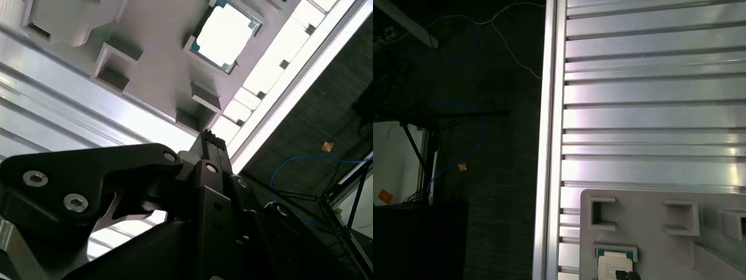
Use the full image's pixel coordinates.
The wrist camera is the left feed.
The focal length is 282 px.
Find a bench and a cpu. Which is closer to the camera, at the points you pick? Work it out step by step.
Bench: at (30, 99), depth ≈ 32.3 cm
Cpu: at (224, 33), depth ≈ 26.7 cm
Comparison: 26.7 < 32.3
Answer: cpu
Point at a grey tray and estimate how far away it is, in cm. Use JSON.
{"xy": [151, 35], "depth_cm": 27.9}
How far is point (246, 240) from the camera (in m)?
0.100
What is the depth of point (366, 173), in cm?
109.5
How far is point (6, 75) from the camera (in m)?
0.308
